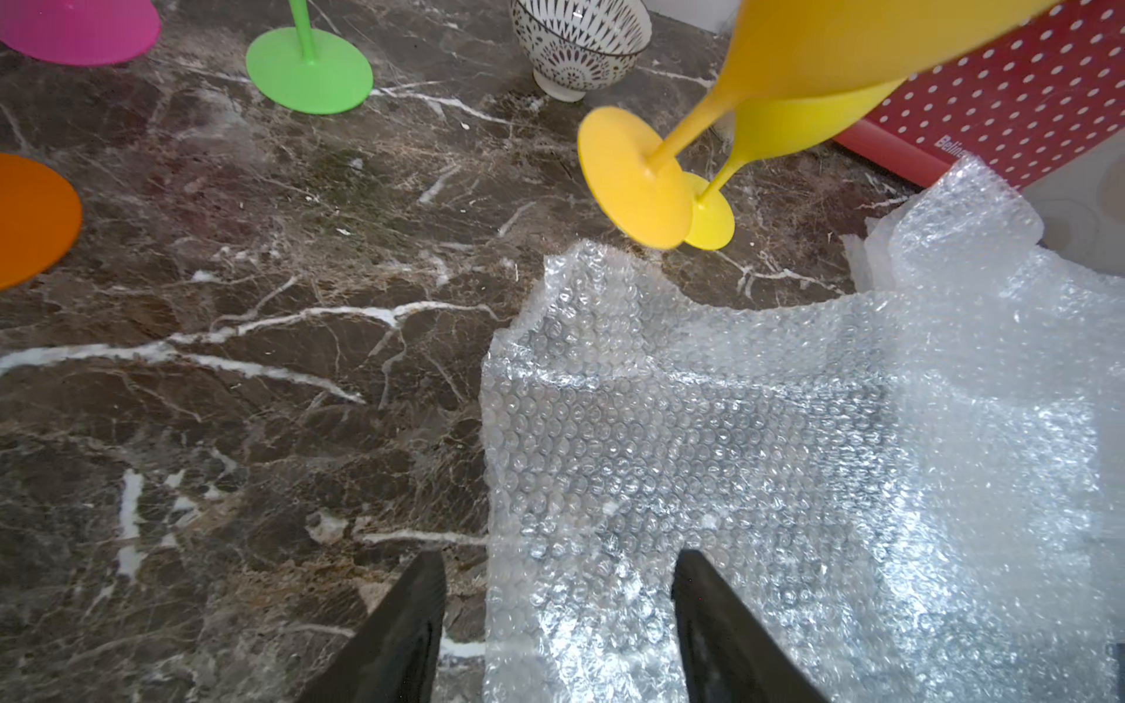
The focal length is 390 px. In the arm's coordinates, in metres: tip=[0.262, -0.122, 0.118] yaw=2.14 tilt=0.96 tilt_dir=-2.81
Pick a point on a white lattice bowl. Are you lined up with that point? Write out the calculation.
White lattice bowl: at (576, 47)
Where the gripper would land if lowered straight down: (487, 564)
Error right in the image ≈ 0.029 m
Error up in the image ≈ 0.290 m
Image right, in the arm's axes = (cos(yaw), sin(yaw)) = (cos(2.14), sin(2.14)) = (-0.539, 0.842)
Image up, in the arm's axes = (-sin(yaw), cos(yaw)) = (-0.842, -0.539)
Move = error right × image right + error up × image up = 0.029 × (-0.539, 0.842) + 0.290 × (-0.842, -0.539) = (-0.260, -0.132) m
Goal = tip + move = (0.262, -0.122) + (-0.260, -0.132) = (0.002, -0.254) m
Distance to move = √((-0.260)² + (-0.132)²) = 0.292 m
Lined up (within 0.02 m)? 0.292 ≥ 0.02, so no
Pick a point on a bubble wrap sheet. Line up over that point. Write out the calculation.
Bubble wrap sheet: at (876, 447)
Where the gripper would land if lowered straight down: (487, 564)
Error right in the image ≈ 0.282 m
Error up in the image ≈ 0.069 m
Image right, in the arm's axes = (cos(yaw), sin(yaw)) = (cos(2.14), sin(2.14)) = (-0.539, 0.842)
Image up, in the arm's axes = (-sin(yaw), cos(yaw)) = (-0.842, -0.539)
Move = error right × image right + error up × image up = 0.282 × (-0.539, 0.842) + 0.069 × (-0.842, -0.539) = (-0.210, 0.200) m
Goal = tip + move = (0.262, -0.122) + (-0.210, 0.200) = (0.052, 0.078) m
Distance to move = √((-0.210)² + 0.200²) = 0.290 m
Lined up already (within 0.02 m)? 0.290 ≥ 0.02, so no
